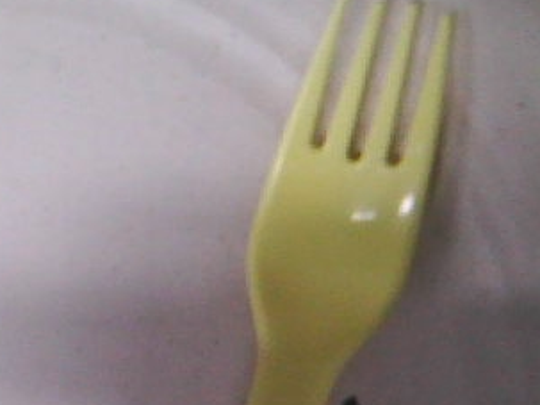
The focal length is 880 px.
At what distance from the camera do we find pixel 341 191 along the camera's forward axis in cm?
14.5

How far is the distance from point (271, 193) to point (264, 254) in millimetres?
10

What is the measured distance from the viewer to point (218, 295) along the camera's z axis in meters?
0.154

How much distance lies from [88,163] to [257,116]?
3.1 centimetres

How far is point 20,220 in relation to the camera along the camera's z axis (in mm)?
153

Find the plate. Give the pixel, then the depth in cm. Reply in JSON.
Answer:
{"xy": [15, 239], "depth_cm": 15.4}

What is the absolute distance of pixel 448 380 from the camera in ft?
0.501

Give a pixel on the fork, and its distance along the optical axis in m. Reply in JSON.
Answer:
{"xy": [325, 329], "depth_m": 0.145}

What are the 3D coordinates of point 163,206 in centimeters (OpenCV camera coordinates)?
(-1.9, 0.1, 15.3)

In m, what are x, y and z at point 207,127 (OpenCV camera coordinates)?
(-0.011, -0.013, 0.152)

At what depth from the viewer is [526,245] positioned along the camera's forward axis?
15.2cm

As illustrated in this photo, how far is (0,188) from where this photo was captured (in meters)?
0.153

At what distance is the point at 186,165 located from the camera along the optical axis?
0.153m

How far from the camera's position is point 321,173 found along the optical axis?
0.146 meters
